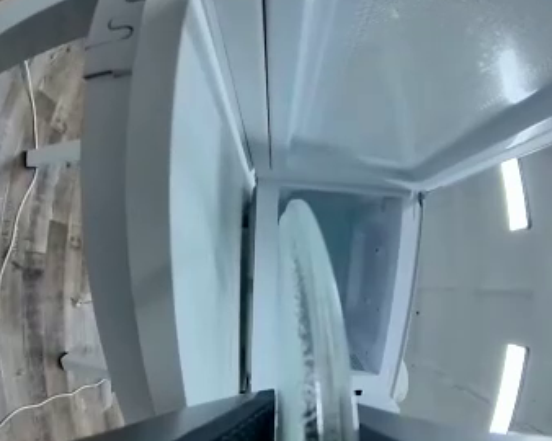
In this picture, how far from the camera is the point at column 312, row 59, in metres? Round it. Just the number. 0.13
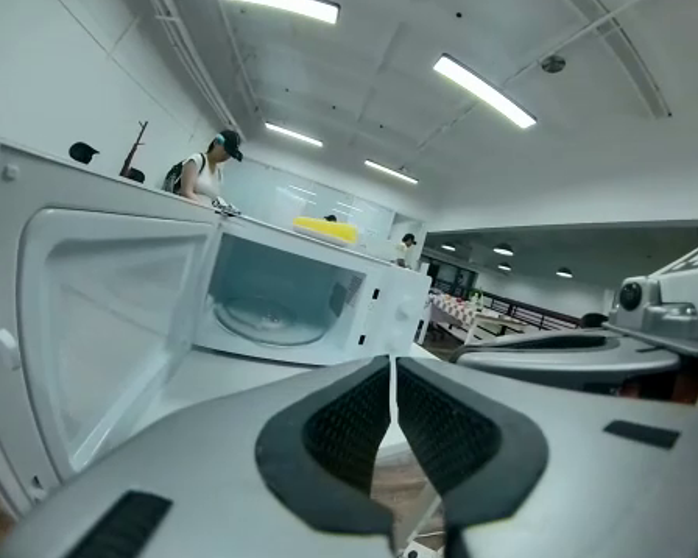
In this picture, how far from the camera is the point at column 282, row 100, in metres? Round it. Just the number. 4.13
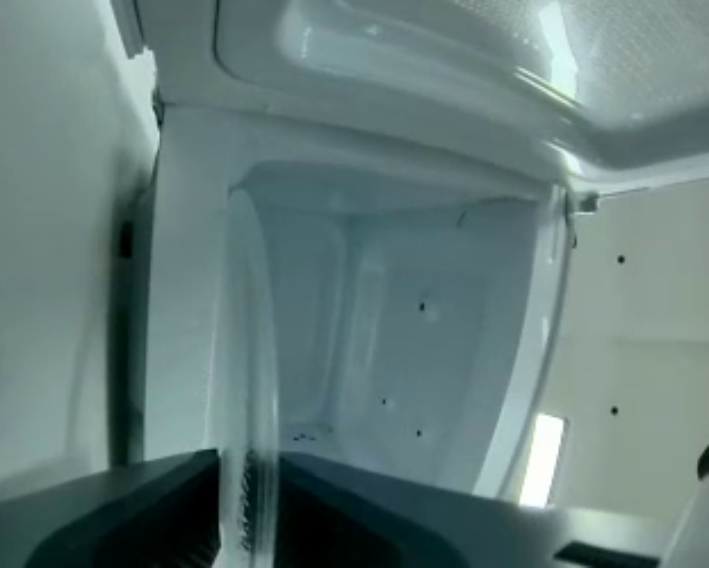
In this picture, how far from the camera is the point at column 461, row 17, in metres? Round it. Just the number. 0.08
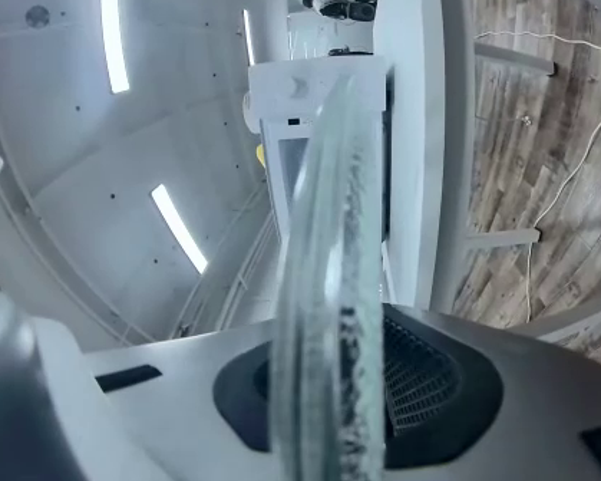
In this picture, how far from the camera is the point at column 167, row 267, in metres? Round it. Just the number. 3.36
